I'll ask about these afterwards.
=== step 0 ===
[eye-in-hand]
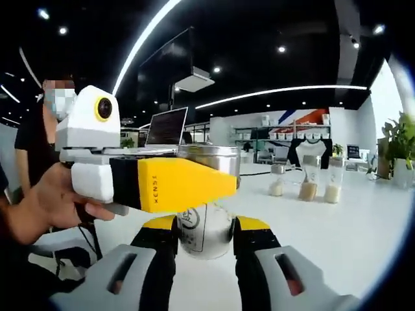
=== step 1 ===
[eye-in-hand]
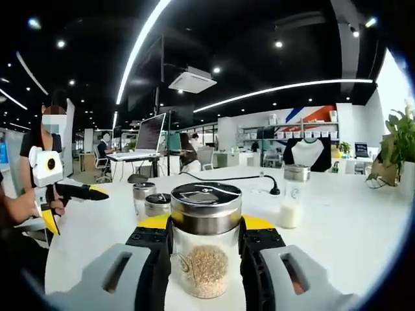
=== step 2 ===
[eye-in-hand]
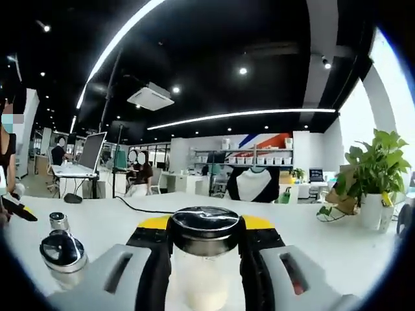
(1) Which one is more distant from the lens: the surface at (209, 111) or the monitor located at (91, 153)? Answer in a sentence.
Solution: In this photo, of the surface at (209, 111) and the monitor located at (91, 153), the more distant one is the surface at (209, 111).
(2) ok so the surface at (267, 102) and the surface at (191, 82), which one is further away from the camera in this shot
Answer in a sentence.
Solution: Comparing how far the surface at (267, 102) and the surface at (191, 82) are from the camera, the farther is the surface at (267, 102).
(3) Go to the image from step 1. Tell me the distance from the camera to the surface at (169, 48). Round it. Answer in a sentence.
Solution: The range from the camera to the surface at (169, 48) is 2.1 m.
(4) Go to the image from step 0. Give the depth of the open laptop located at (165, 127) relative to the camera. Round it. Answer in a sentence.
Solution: The distance between the lens and the open laptop located at (165, 127) is 0.8 m.
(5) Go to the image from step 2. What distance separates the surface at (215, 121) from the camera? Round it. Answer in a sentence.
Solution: Measured from the camera, the surface at (215, 121) is 5.0 m away.
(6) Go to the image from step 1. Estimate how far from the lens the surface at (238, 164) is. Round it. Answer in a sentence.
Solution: Relative to the camera, the surface at (238, 164) sits at a depth of 3.4 m.
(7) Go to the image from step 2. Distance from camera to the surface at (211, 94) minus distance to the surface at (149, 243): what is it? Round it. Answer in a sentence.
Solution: The range offset of the surface at (211, 94) beyond the surface at (149, 243) is 3.2 m.
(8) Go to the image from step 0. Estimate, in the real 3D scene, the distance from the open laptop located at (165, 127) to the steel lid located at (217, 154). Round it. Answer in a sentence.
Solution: The distance of the open laptop located at (165, 127) from the steel lid located at (217, 154) is about 0.8 m.
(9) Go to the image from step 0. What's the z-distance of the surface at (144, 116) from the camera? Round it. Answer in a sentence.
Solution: Looking through the camera, the surface at (144, 116) is about 5.3 m away.
